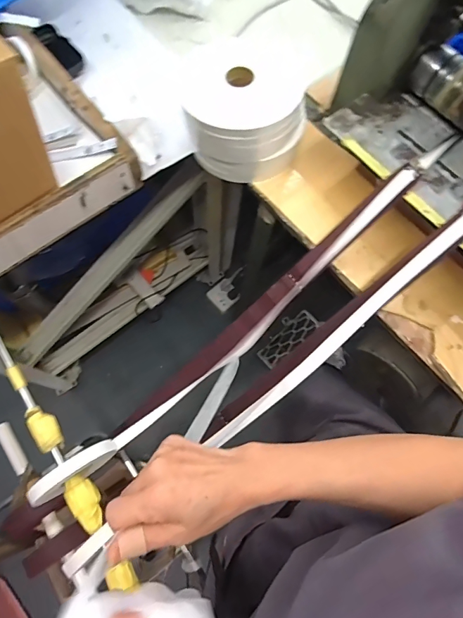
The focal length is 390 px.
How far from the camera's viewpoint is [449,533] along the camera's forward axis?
22.0cm

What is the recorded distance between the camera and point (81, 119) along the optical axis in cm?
57.0

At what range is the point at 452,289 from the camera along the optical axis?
1.788 feet

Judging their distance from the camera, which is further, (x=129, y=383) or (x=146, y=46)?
(x=129, y=383)

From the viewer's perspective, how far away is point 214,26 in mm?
820

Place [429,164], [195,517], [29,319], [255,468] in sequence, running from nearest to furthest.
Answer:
[195,517], [255,468], [429,164], [29,319]

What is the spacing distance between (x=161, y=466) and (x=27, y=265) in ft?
2.26

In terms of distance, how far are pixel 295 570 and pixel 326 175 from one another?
0.51 metres

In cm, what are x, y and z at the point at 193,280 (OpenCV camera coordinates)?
(-13.5, -10.2, 138.0)

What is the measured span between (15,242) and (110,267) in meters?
0.30

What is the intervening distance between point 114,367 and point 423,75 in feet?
3.62

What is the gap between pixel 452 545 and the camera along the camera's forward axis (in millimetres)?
212

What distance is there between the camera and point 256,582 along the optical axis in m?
0.39

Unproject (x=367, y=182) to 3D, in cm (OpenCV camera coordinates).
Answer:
(20.3, -18.7, 58.4)

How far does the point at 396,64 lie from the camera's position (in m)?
0.49

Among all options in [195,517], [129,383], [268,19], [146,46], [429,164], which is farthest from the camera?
[129,383]

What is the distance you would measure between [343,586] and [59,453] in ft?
1.18

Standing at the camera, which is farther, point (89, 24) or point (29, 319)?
point (29, 319)

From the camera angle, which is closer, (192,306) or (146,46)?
(146,46)

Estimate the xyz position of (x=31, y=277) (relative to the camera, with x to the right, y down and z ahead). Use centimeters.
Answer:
(-43.1, -6.8, 84.2)

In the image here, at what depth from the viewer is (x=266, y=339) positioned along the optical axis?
4.074 feet

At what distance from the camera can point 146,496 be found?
0.27 meters

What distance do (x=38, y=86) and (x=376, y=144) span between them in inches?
19.66
